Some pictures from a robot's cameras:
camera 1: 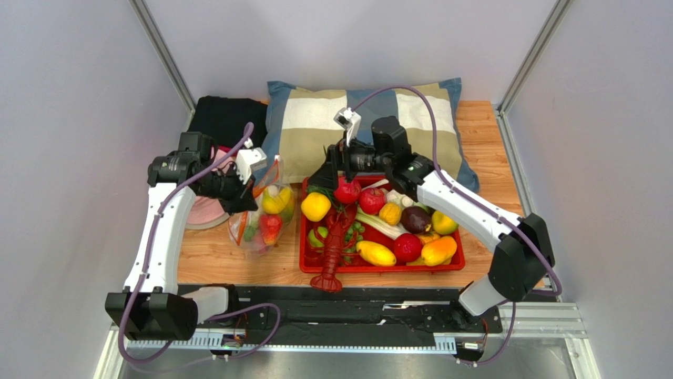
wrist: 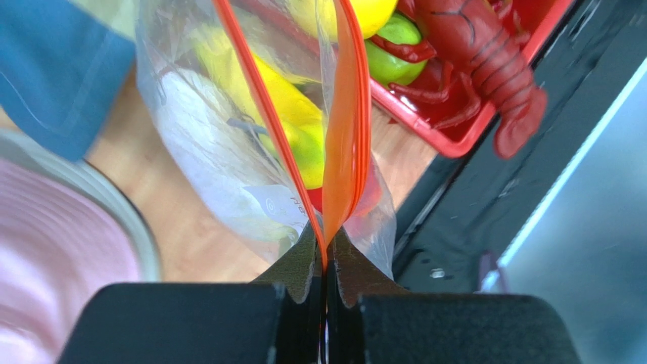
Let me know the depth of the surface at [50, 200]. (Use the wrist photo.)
27.2 centimetres
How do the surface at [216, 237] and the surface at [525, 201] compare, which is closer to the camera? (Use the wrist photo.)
The surface at [216, 237]
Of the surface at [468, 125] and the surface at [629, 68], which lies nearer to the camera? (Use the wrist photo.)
The surface at [468, 125]
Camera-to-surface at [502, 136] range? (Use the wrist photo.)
30.2 centimetres
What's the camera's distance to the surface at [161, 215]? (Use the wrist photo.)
33.4 centimetres
